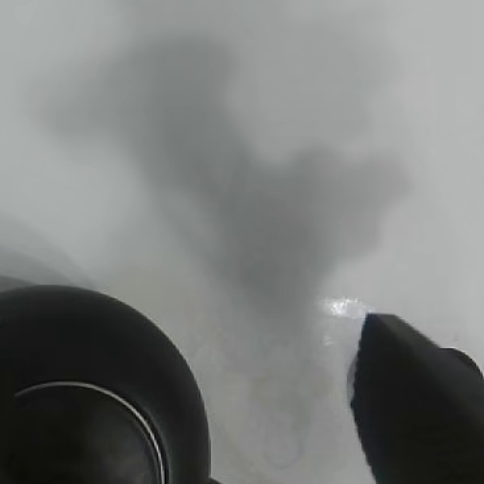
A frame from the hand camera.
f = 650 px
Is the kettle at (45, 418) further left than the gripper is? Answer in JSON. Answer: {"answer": true}
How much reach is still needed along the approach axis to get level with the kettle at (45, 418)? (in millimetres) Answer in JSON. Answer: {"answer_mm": 93}
